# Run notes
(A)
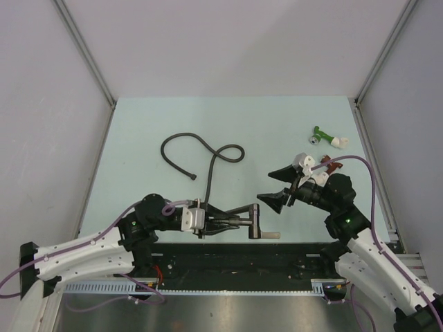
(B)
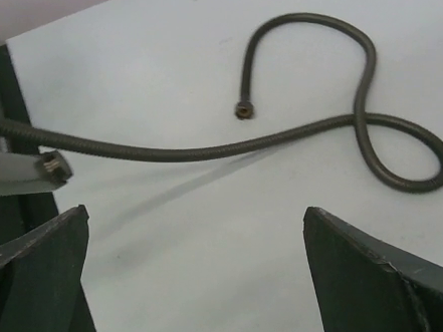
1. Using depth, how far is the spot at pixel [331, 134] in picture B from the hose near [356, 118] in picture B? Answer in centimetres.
3.3 cm
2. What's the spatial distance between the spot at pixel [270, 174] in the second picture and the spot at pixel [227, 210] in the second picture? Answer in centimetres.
6.6 cm
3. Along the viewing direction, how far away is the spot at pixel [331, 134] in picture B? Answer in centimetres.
47.3 cm
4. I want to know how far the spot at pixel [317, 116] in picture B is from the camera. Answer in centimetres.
49.3 cm
